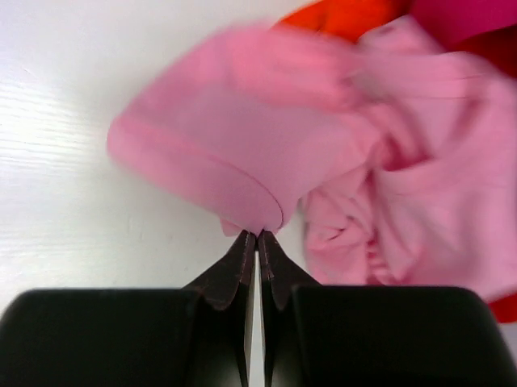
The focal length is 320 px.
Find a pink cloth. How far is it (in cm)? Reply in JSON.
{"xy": [388, 131], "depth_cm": 23.3}
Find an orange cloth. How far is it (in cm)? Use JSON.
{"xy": [345, 19], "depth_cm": 26.6}
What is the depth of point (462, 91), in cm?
19.9
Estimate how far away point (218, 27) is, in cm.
25.1
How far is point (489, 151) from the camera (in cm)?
19.5
